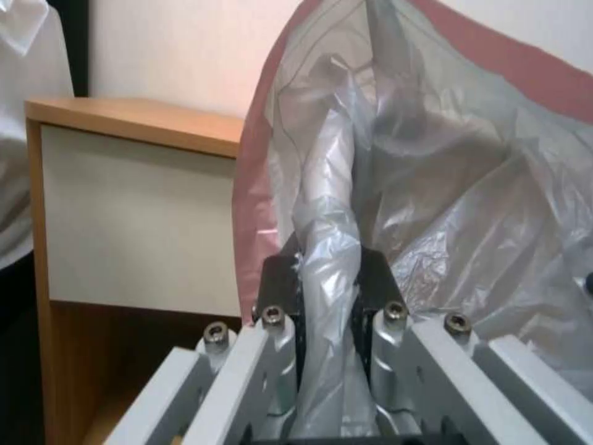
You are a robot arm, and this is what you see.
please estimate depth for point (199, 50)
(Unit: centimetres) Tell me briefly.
59.4 cm.
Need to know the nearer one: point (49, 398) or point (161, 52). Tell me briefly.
Point (49, 398) is in front.
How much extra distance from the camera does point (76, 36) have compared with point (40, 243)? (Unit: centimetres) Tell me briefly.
Roughly 20.8 cm farther from the camera.
